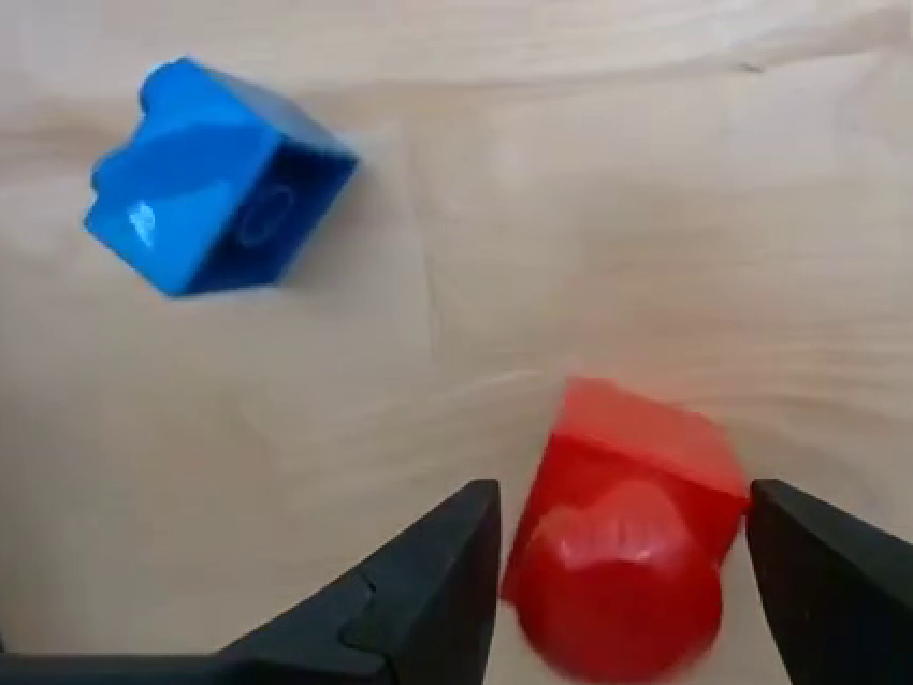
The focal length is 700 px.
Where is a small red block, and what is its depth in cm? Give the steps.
Pixel: (624, 535)
Endpoints: (525, 508), (721, 573)
Size in pixels = sqrt((721 - 525)^2 + (573 - 508)^2) = 206 px
Physical size ≈ 2.9 cm
Depth = focal length * physical size / size in pixels = 700 * 2.9 / 206 = 9.9 cm
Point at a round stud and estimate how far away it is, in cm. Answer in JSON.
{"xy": [613, 613], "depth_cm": 9.0}
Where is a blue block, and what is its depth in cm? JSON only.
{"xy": [215, 175], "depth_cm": 10.8}
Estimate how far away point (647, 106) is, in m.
0.127
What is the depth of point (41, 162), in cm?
14.4
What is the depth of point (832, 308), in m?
0.131
